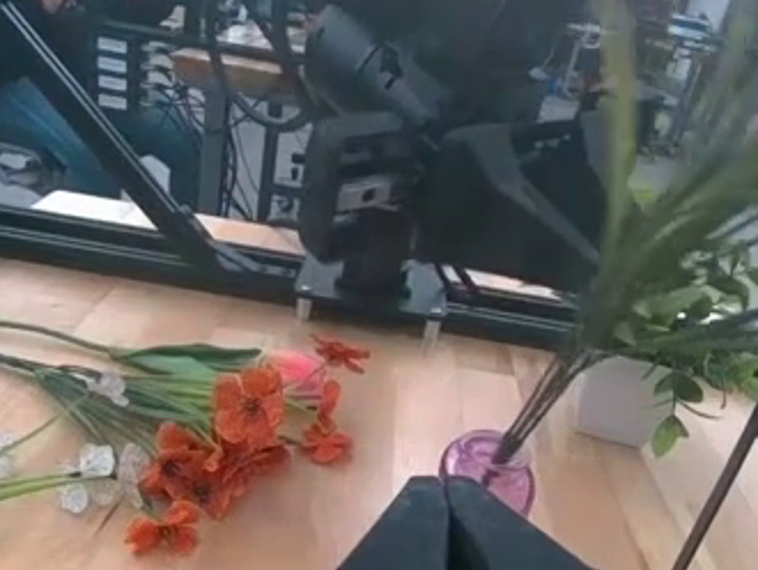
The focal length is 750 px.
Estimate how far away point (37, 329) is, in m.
0.526
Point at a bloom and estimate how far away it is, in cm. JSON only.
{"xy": [152, 532], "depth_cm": 36.1}
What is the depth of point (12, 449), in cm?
40.5
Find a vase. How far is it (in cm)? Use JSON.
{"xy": [621, 410], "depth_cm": 50.0}
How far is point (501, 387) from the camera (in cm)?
56.6
